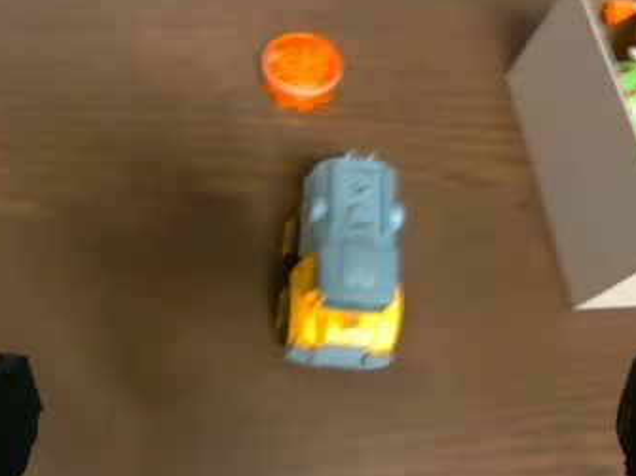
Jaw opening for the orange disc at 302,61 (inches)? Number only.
2.1
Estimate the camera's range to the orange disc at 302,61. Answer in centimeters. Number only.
41.7
